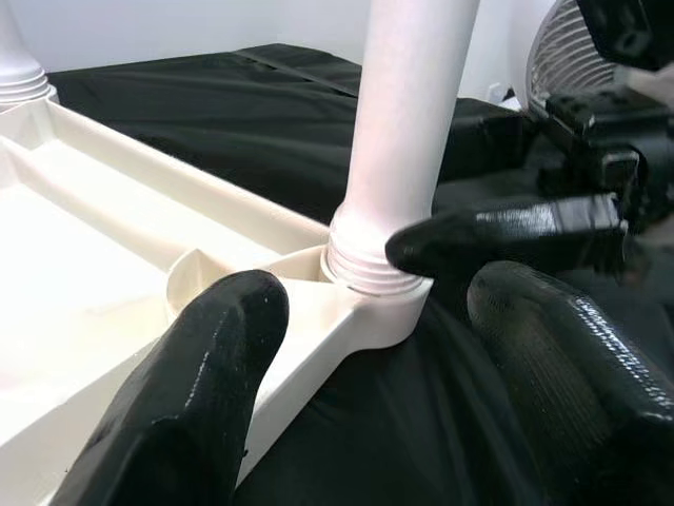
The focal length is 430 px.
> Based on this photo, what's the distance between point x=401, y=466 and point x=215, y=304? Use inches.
Best guess: 5.0 in.
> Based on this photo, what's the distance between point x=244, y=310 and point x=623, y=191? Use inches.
Best guess: 5.3 in.
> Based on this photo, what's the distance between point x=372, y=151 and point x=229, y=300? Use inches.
Best guess: 4.4 in.
